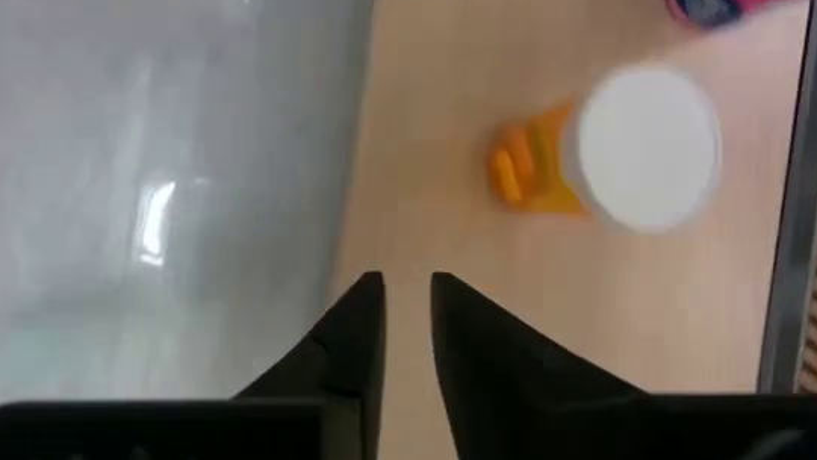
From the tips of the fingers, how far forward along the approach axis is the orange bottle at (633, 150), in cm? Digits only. 3.6
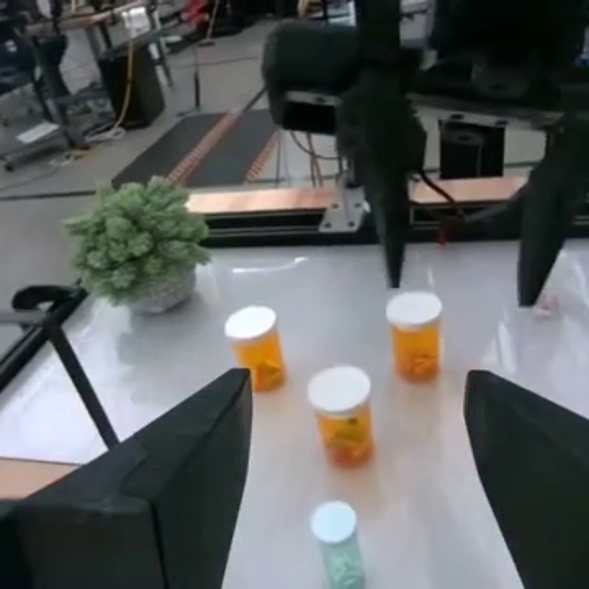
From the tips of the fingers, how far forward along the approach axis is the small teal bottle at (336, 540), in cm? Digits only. 14.4
